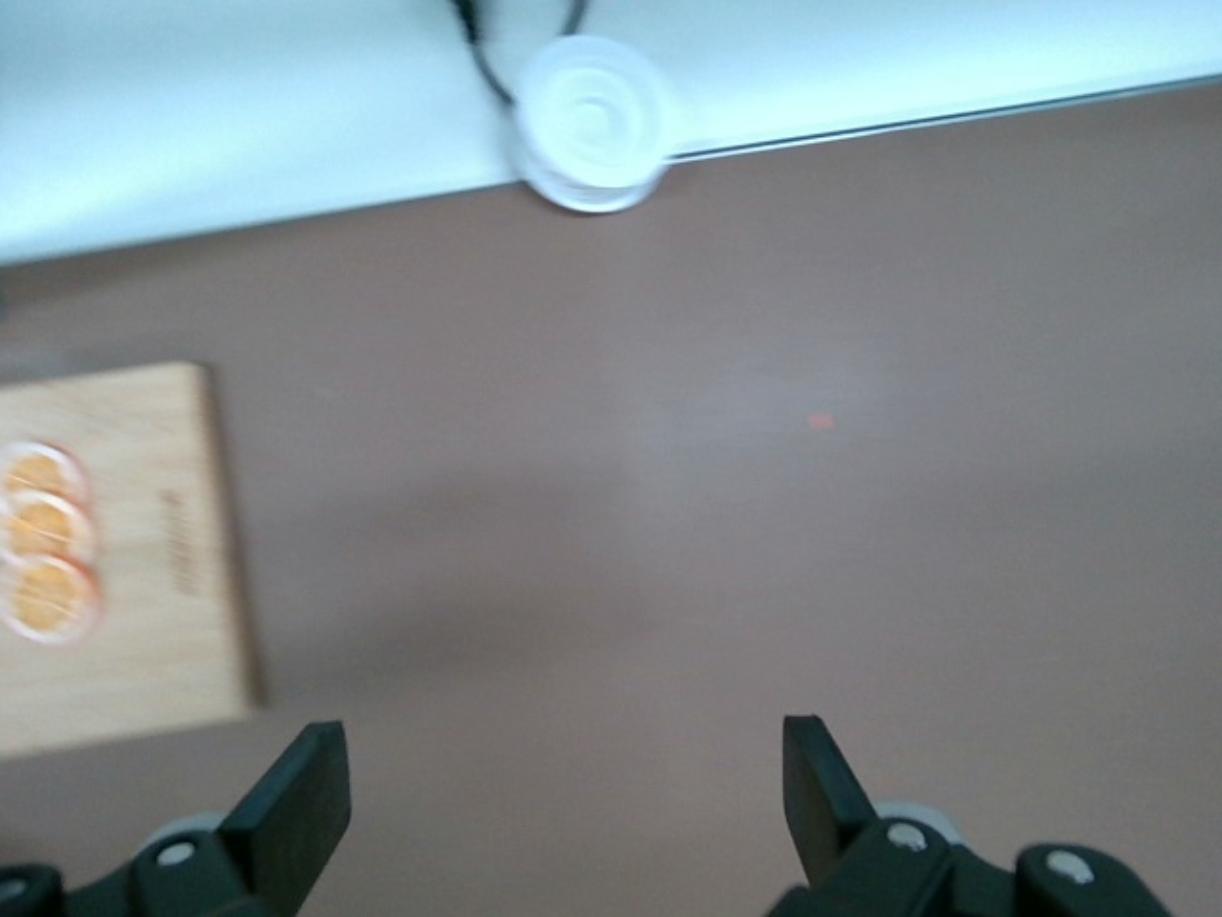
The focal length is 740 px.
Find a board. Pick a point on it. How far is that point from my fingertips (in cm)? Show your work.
Where the fingertips would meet: pixel (567, 730), depth ≈ 16.4 cm
Board: pixel (167, 660), depth ≈ 48.2 cm
Ahead = object depth - fingertip depth = 48.2 - 16.4 = 31.8 cm
Right of the fingertips ≈ -28.5 cm
Down from the fingertips ≈ 7.1 cm
Straight-line distance = √(ahead² + right² + down²) = √(31.8² + (-28.5)² + 7.1²) = 43.3 cm
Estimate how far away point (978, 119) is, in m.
0.512
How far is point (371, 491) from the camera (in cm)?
50.1
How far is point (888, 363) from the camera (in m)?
0.510
